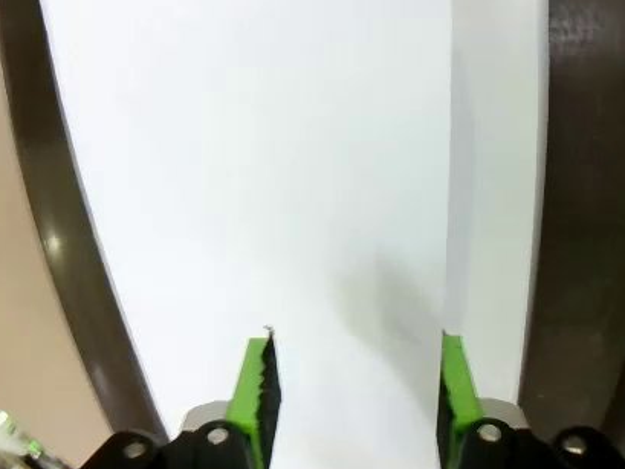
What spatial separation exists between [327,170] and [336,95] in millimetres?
27

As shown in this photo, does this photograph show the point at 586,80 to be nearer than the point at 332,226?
Yes

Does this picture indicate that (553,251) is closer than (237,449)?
No

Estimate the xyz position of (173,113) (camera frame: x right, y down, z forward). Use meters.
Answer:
(-0.055, -0.047, 0.210)

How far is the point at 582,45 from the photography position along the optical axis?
12.7 centimetres

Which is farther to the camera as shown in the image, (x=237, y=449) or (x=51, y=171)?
(x=51, y=171)

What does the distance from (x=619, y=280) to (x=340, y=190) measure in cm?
9.7

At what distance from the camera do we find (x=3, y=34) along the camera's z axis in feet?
0.693

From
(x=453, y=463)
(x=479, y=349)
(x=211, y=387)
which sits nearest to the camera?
(x=453, y=463)

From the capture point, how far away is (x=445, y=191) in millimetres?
168

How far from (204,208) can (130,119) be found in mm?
50

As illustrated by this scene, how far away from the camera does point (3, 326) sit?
1.443 ft

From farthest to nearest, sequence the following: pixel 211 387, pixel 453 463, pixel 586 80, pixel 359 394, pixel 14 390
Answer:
pixel 14 390, pixel 211 387, pixel 359 394, pixel 586 80, pixel 453 463

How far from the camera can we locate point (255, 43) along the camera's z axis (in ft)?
0.580

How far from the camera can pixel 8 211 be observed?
13.18 inches

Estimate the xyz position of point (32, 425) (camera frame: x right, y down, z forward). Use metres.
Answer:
(-0.316, 0.217, 0.542)

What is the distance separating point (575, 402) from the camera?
7.04 inches

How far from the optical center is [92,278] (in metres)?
0.283

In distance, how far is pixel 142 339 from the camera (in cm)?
30.1

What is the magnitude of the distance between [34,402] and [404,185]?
483 mm

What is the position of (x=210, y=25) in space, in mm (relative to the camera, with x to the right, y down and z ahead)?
(-37, -73, 183)

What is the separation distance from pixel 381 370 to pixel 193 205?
103mm

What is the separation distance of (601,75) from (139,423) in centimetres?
32.8
